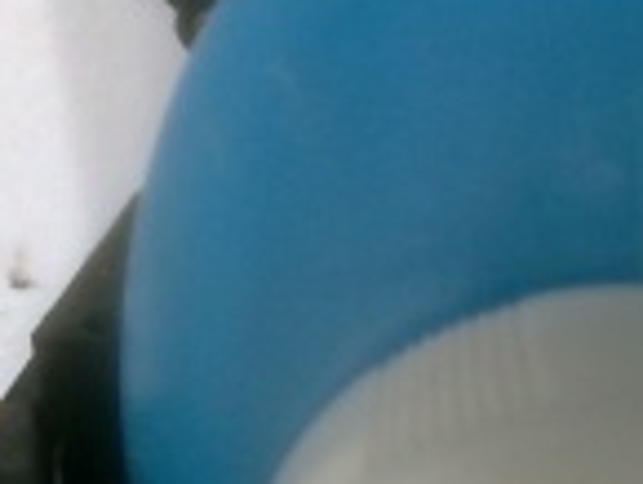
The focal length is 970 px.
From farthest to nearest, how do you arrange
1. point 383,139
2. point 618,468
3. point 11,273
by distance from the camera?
point 11,273
point 383,139
point 618,468

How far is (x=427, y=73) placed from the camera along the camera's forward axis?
73 mm

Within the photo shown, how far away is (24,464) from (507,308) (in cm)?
4.2

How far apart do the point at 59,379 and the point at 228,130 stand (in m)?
0.033

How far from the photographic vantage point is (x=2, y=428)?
85 millimetres

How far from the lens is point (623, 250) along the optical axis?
0.069 meters

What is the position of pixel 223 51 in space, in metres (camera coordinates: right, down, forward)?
(-0.008, -0.016, 0.080)

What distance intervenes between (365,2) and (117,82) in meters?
0.215

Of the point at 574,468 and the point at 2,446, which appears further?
the point at 2,446

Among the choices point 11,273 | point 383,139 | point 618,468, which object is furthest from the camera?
point 11,273

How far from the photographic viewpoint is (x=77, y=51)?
0.914 ft

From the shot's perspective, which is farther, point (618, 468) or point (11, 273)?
point (11, 273)

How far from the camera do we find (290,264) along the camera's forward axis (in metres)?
0.076

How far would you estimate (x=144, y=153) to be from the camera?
28.6 centimetres

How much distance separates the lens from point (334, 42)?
2.97 inches

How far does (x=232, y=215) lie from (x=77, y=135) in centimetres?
22.1

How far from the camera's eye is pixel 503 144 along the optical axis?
2.81 inches

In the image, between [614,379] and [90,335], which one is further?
[90,335]

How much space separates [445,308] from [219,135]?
0.023 m

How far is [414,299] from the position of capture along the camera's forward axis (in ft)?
0.237

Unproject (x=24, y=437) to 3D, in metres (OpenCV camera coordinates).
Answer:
(-0.025, 0.016, 0.084)

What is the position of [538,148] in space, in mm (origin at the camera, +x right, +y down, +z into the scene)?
(16, -7, 71)
